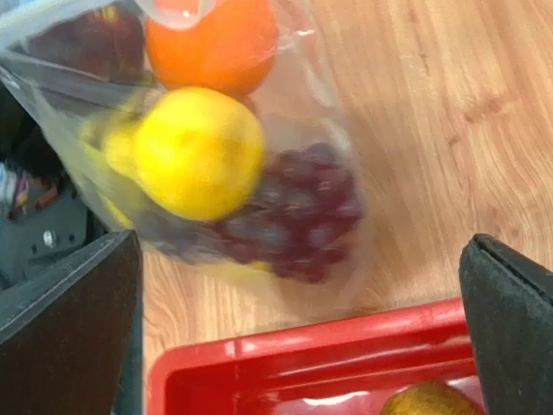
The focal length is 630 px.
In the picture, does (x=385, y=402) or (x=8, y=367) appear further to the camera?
(x=385, y=402)

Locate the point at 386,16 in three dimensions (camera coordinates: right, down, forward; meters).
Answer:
(0.089, -0.152, 0.490)

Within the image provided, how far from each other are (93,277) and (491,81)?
37.7 centimetres

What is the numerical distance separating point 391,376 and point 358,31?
0.883ft

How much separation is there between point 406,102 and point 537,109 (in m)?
0.092

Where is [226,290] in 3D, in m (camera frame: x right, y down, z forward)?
(-0.036, 0.061, 0.466)

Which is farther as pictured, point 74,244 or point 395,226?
point 74,244

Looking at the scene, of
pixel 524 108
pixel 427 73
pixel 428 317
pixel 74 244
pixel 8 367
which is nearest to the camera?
pixel 8 367

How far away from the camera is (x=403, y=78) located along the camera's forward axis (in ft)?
1.524

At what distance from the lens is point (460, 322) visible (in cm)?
31.3

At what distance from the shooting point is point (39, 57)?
25.5cm

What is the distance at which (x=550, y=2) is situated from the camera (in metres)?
0.435

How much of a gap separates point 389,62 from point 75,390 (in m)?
0.408

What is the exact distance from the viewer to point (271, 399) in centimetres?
41.8

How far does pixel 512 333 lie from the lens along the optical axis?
0.368ft

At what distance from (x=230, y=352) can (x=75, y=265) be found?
24.6cm

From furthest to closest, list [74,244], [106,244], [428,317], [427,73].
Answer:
[74,244] > [427,73] > [428,317] > [106,244]

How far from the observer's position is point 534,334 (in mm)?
101

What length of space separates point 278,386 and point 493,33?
291mm

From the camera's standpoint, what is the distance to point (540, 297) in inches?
3.95

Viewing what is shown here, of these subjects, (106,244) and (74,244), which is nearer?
(106,244)

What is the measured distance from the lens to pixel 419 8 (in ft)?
1.573

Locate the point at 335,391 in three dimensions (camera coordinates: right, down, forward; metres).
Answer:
(0.038, 0.116, 0.401)
